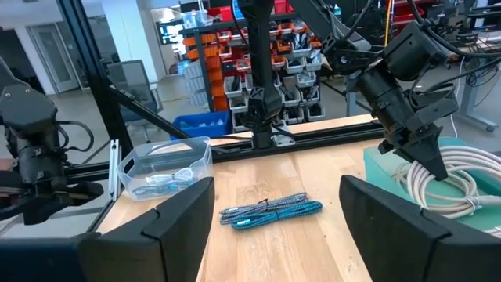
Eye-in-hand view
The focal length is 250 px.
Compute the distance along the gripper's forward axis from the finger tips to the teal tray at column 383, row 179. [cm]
Approximately 28.8 cm.
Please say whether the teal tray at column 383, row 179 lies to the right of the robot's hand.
Yep.
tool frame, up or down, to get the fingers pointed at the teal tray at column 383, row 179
Down.
